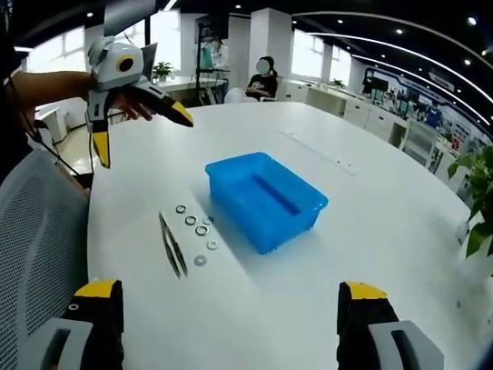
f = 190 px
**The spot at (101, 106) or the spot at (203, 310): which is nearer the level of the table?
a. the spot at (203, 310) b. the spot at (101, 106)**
a

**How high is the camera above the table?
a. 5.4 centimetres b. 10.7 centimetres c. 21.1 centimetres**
c

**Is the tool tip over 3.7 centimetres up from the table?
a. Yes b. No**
a

